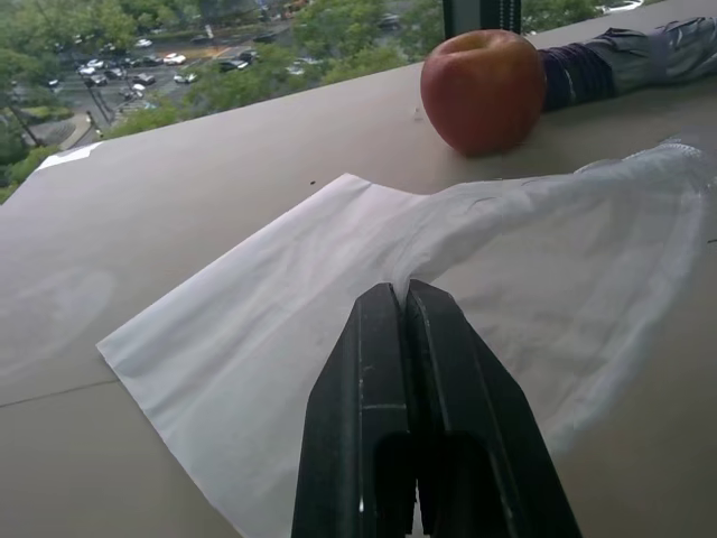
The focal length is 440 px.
Prompt: is the surface at (669,76) nearer to camera compared to the surface at (87,233)
[A] Yes
[B] No
Response: A

Prompt: Estimate the distance between the camera and the surface at (337,256).
[A] 26 cm
[B] 12 cm
[C] 18 cm
Response: A

Prompt: Compute the norm of the vector from the surface at (463,358) to the surface at (337,256).
[A] 7 cm
[B] 33 cm
[C] 12 cm
[D] 20 cm
Response: D

Prompt: The surface at (177,428) is how far from the camera?
[A] 20 cm
[B] 29 cm
Response: A

Prompt: Is the surface at (305,462) further away from the camera than the surface at (275,454)?
[A] No
[B] Yes
Response: A

Prompt: Find the distance between the surface at (305,462) and the surface at (177,428).
[A] 9 cm
[B] 16 cm
Response: B

Prompt: Is the surface at (463,358) less than 3 cm out from the lens?
[A] No
[B] Yes
Response: A

